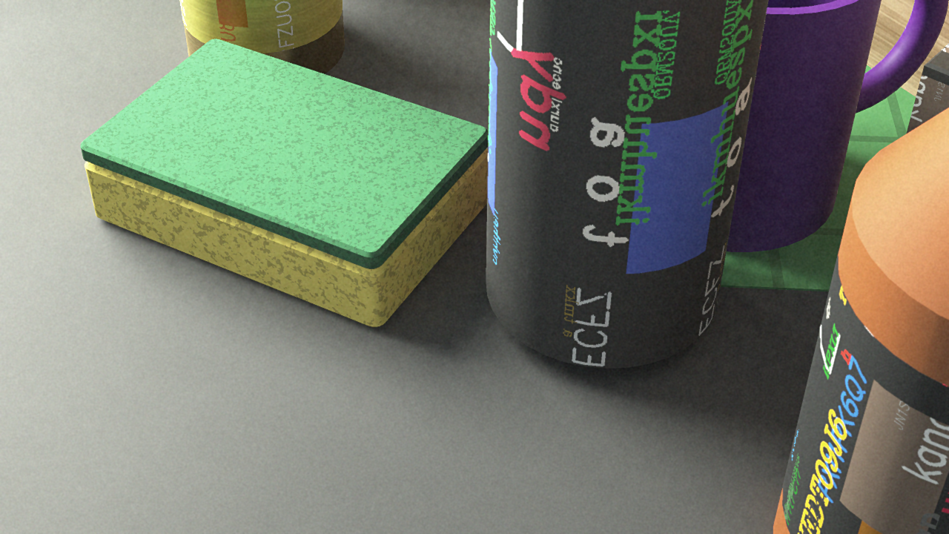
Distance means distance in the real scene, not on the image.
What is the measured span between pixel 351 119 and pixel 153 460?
11.7 cm

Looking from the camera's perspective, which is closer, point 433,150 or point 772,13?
point 772,13

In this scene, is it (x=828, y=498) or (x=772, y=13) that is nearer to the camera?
(x=828, y=498)

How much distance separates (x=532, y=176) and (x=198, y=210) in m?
0.106

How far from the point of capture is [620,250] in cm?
33.6

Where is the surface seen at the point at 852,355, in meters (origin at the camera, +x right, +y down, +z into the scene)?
(0.072, 0.017, 0.268)

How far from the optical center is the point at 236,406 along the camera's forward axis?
361 mm

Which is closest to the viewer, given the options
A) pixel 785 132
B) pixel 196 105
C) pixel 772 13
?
pixel 772 13

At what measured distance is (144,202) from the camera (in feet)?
1.305

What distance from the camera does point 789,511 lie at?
1.026 feet

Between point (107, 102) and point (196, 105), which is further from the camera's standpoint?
point (107, 102)

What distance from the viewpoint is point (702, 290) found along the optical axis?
35.8 cm

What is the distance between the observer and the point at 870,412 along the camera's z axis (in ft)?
0.879

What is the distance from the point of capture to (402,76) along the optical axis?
47.3 cm

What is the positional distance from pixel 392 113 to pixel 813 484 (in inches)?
6.82

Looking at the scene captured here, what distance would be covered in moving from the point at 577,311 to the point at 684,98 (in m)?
0.067

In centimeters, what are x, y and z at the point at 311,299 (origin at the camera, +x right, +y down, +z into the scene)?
(-4.5, 0.9, 38.6)

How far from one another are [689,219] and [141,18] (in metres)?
0.248

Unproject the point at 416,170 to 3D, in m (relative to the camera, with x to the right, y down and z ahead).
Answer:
(-0.016, -0.027, 0.389)

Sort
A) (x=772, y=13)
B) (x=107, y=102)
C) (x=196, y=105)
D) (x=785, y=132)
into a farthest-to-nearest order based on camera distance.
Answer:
(x=107, y=102), (x=196, y=105), (x=785, y=132), (x=772, y=13)

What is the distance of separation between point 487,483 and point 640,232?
7.1 cm

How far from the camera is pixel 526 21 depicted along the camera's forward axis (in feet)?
1.005

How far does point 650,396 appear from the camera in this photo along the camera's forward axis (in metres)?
0.365
